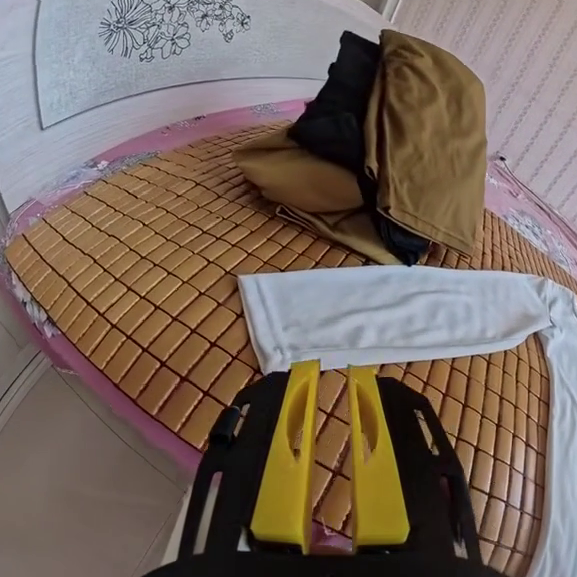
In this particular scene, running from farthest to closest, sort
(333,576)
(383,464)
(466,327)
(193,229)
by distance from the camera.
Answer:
(193,229) → (466,327) → (383,464) → (333,576)

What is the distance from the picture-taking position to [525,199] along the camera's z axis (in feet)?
3.52

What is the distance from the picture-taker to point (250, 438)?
0.254 feet

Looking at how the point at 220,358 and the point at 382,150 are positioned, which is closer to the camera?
the point at 220,358

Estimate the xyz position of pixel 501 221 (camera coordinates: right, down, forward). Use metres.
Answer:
(0.610, -0.239, 0.690)

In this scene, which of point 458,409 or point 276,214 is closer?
point 458,409

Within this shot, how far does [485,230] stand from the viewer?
0.59m

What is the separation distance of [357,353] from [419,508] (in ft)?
0.76

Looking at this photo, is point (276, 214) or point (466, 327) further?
point (276, 214)

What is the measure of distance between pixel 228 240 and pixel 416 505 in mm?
367

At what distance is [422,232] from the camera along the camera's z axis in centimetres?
34.9

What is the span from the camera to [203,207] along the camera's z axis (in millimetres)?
429

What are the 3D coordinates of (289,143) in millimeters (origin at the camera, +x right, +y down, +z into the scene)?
(-5, -208, 389)

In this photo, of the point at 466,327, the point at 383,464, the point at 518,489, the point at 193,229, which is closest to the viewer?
the point at 383,464

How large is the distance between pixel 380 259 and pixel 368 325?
11.6 centimetres

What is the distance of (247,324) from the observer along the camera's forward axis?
288 mm

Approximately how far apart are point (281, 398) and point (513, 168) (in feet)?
6.88

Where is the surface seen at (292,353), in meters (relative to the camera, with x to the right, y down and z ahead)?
(0.003, 0.062, 0.268)

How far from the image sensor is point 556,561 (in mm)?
108

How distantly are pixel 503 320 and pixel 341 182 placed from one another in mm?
317

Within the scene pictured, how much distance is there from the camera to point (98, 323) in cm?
27.0

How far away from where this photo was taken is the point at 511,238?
0.62 meters

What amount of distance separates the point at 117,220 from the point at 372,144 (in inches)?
13.97
